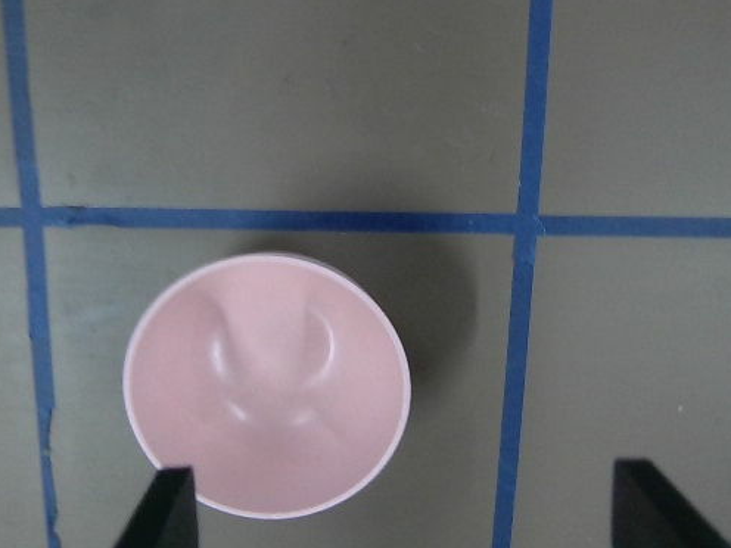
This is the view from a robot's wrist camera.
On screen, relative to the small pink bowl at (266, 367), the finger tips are lower.
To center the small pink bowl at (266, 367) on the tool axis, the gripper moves 5 cm left and 3 cm down.
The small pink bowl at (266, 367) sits 34 cm from the camera.
